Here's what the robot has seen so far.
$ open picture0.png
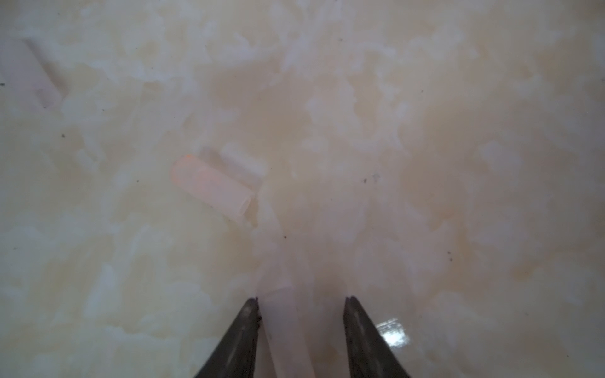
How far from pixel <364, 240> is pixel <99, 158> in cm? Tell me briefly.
Somewhere around 14.1 cm.
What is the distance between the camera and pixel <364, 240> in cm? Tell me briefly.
Close to 10.2 cm.
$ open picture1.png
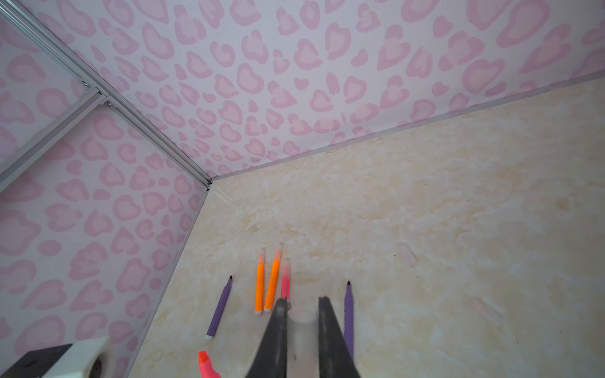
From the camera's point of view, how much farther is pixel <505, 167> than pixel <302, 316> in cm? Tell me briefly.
Just about 30.8 cm.
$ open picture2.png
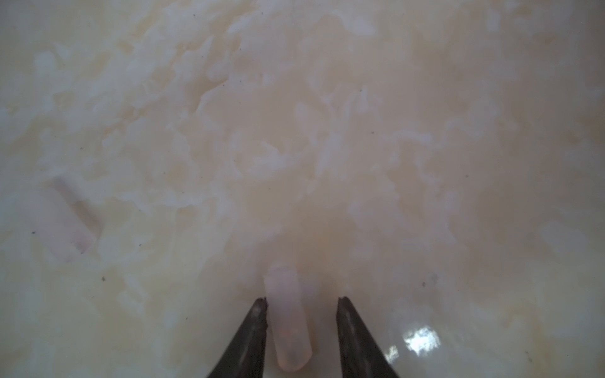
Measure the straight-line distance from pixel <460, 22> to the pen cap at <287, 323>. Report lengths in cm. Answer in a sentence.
That's roughly 17.5 cm.
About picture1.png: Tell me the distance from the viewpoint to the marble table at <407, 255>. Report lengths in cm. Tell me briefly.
Roughly 37.7 cm from the viewpoint.
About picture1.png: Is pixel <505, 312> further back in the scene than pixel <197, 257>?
nope
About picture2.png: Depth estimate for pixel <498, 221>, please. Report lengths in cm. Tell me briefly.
10.2 cm from the camera.
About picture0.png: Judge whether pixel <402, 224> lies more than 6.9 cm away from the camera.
yep
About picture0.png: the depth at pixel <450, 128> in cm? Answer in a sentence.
The depth is 10.8 cm.
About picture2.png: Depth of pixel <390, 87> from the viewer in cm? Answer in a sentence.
Pixel <390, 87> sits about 11.4 cm away.
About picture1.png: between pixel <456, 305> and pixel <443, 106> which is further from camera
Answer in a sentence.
Pixel <443, 106> lies farther out.
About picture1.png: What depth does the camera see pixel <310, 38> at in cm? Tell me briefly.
45.6 cm or so.
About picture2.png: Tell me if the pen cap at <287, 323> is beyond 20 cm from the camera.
nope
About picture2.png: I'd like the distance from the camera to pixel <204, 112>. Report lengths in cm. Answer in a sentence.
The camera is 11.8 cm from pixel <204, 112>.
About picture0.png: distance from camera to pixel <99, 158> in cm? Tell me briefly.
10.9 cm, roughly.
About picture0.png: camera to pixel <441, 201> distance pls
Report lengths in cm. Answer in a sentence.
It's 10.4 cm away.
